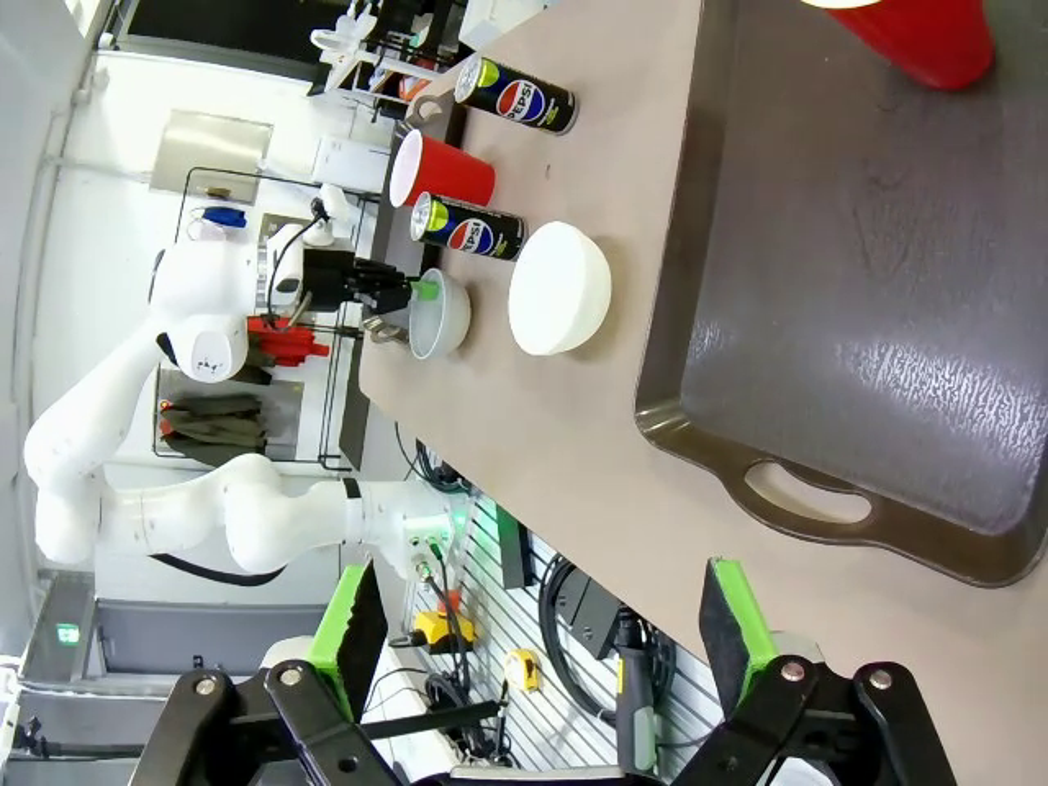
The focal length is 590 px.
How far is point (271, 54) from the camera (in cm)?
342.7
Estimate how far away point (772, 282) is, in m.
0.35
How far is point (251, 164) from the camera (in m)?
3.62
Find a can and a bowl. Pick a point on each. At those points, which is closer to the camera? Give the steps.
Can: pixel (488, 85), depth ≈ 49.8 cm
Bowl: pixel (438, 323), depth ≈ 69.8 cm
Depths: 49.8 < 69.8
Closer: can
